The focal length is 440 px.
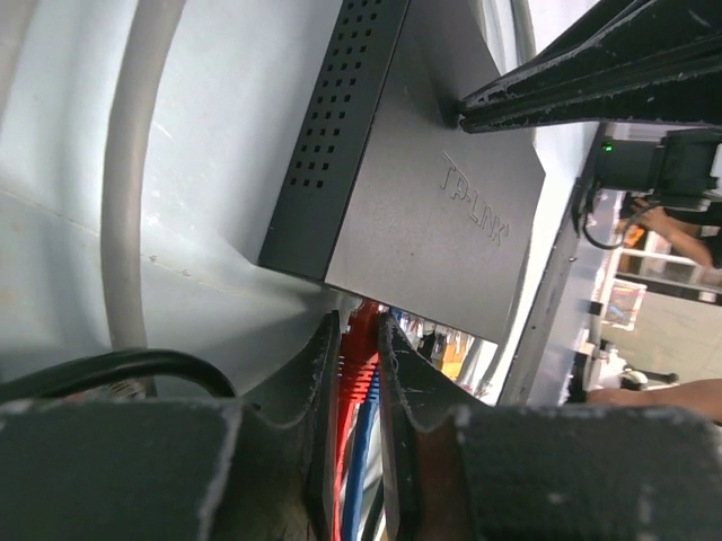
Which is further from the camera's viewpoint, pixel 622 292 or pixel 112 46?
pixel 622 292

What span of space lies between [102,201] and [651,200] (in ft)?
1.917

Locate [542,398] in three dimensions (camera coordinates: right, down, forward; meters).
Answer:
(0.258, 0.181, 0.638)

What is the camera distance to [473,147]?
176mm

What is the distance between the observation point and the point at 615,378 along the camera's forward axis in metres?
1.102

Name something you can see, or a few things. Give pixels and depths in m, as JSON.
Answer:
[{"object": "red plug", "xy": [361, 351], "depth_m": 0.151}]

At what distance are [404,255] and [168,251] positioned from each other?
75 millimetres

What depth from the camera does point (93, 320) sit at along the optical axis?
0.094 metres

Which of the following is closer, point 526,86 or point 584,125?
point 526,86

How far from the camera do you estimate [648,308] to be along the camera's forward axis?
4.054m

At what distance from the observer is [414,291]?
162 millimetres

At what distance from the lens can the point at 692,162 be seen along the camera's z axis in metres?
0.476

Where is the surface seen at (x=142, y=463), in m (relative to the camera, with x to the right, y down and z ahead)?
(-0.016, 0.014, 0.032)

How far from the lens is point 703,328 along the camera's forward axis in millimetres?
3827

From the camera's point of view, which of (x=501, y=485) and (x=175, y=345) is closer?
(x=501, y=485)

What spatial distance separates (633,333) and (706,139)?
4224 millimetres

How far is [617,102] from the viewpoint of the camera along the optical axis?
122 millimetres

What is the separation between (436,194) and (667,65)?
7.5 centimetres
